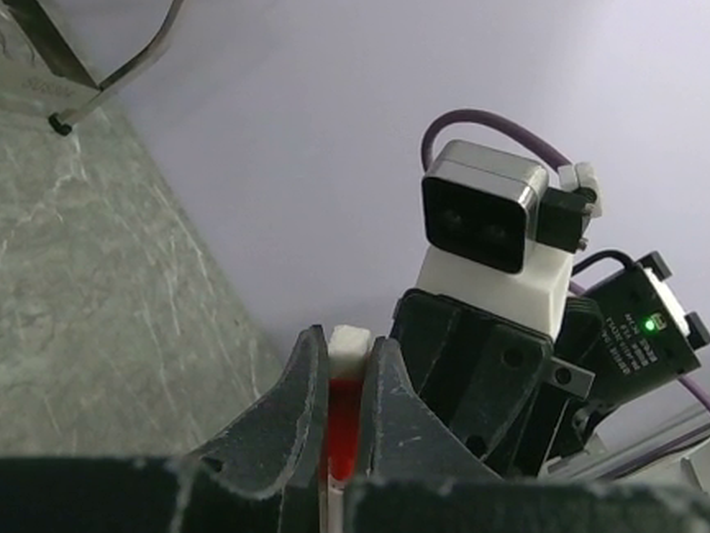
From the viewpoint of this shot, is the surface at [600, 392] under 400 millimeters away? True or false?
True
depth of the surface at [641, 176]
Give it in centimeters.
79.8 centimeters from the camera.
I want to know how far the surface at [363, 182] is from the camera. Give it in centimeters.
Roughly 84.0 centimeters.
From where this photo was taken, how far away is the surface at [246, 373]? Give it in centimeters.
Around 73.5 centimeters.
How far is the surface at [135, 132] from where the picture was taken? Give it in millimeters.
I'd say 820 millimeters.
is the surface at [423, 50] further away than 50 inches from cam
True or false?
False
